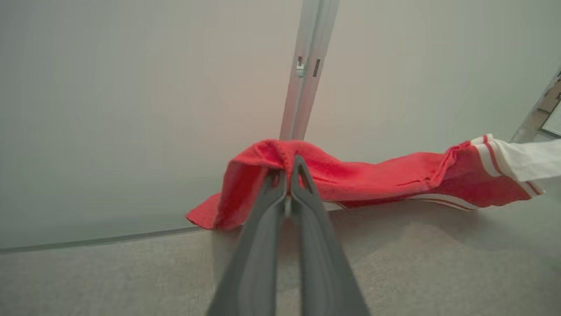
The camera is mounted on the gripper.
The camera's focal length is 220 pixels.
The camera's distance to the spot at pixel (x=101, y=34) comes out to 27.3 centimetres.
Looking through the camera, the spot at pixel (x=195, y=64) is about 34.0 centimetres away.
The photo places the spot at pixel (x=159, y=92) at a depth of 34.4 centimetres.
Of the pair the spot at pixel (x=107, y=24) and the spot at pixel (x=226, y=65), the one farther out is the spot at pixel (x=226, y=65).
